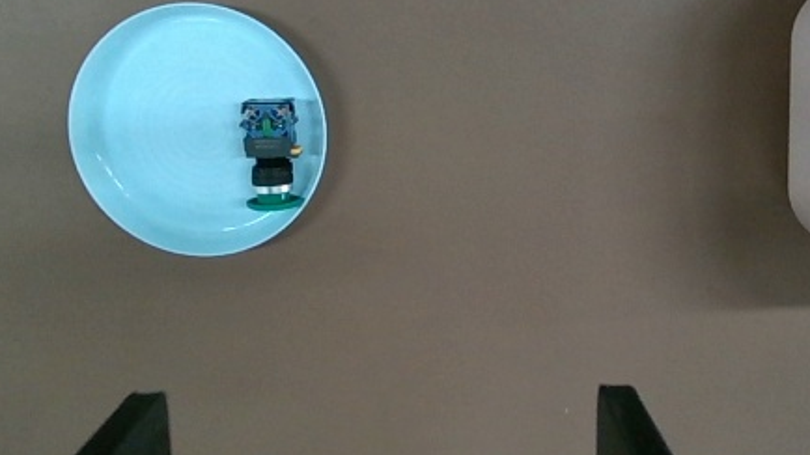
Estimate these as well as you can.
the light blue plate seen at (163, 82) along-axis offset from fingertips = 368 mm.
sideways alignment to the light blue plate seen at (163, 82) = Left: 187 mm.
